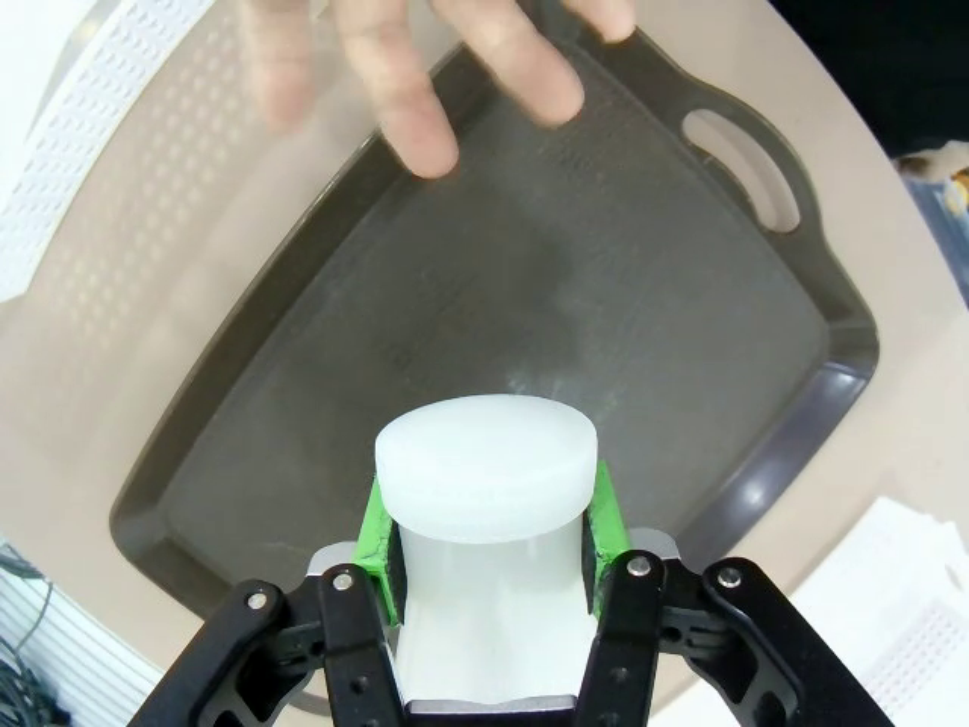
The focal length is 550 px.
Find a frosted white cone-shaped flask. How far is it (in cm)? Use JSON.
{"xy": [486, 477], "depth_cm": 11.2}
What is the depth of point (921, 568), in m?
0.322
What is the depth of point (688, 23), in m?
0.231
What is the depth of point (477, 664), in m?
0.119
